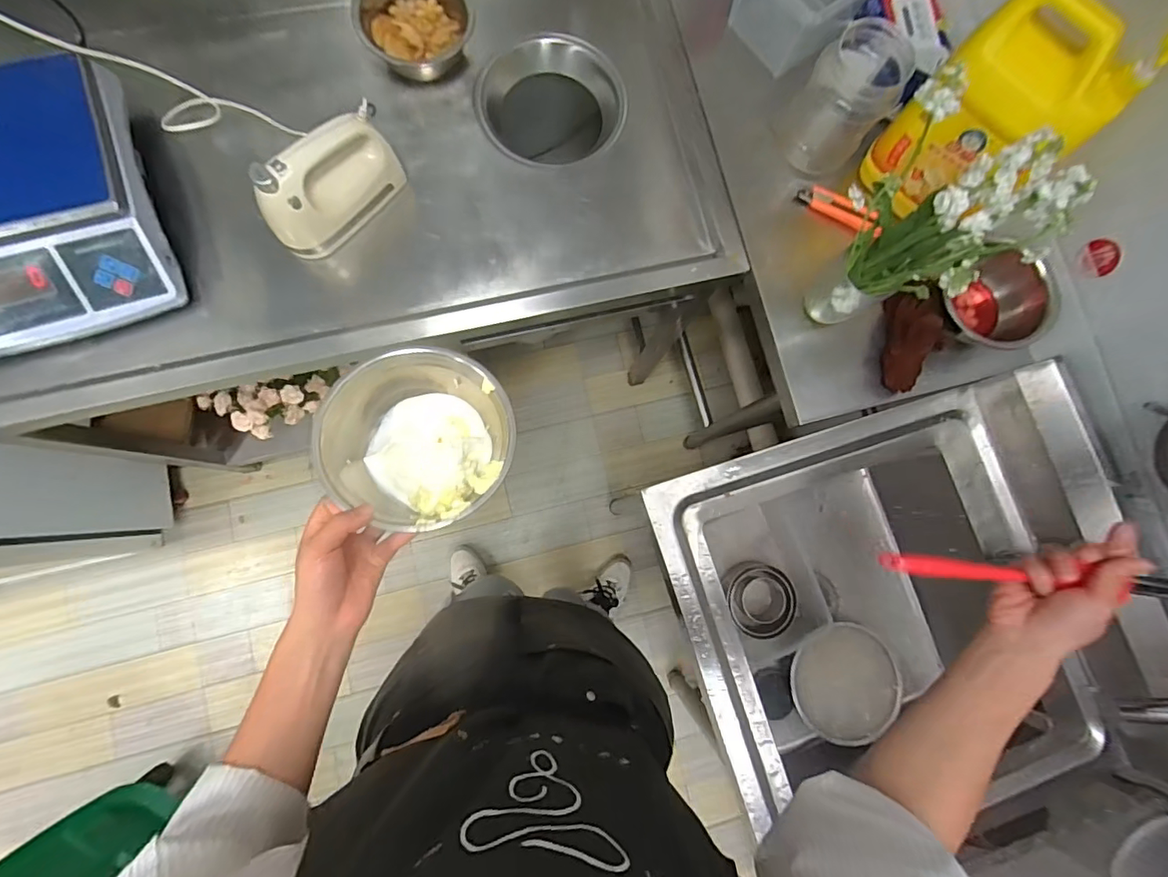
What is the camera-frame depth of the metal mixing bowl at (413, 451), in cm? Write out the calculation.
Edges: (311, 439), (516, 439)
Actual size parallel to the image plane ≈ 21.3 cm
Size in pixels = 516 - 311 = 205 px
Focal length ≈ 510 px
Distance = focal length × actual size / size in pixels = 510 × 21.3 / 205 = 53.0 cm
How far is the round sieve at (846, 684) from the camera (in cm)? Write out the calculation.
Edges: (846, 622), (846, 747)
Actual size parallel to the image plane ≈ 20.7 cm
Size in pixels = 747 - 622 = 125 px
Distance = focal length × actual size / size in pixels = 510 × 20.7 / 125 = 84.5 cm
